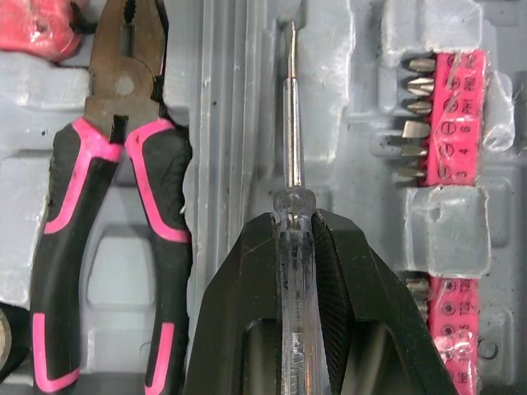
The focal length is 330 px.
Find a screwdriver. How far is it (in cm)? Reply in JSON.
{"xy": [295, 202], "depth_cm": 10.3}
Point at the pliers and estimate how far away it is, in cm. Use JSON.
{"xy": [123, 113], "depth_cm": 11.1}
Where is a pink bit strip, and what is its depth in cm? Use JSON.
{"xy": [95, 146], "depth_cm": 10.8}
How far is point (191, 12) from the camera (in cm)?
11.2
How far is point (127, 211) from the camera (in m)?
0.122
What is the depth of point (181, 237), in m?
0.110
